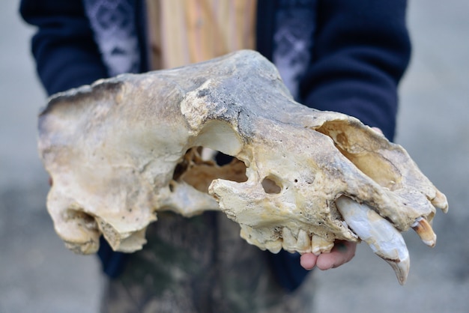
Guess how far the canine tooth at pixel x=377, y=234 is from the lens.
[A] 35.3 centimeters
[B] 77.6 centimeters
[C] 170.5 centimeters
B
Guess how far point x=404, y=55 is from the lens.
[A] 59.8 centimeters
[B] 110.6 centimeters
B
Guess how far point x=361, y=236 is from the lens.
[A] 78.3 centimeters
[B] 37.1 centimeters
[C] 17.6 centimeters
A
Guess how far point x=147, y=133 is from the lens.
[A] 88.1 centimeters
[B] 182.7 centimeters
A
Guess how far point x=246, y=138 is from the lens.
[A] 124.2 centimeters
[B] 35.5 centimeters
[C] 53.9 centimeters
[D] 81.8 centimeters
D
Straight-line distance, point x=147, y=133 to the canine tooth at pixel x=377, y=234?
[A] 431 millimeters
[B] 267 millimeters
B
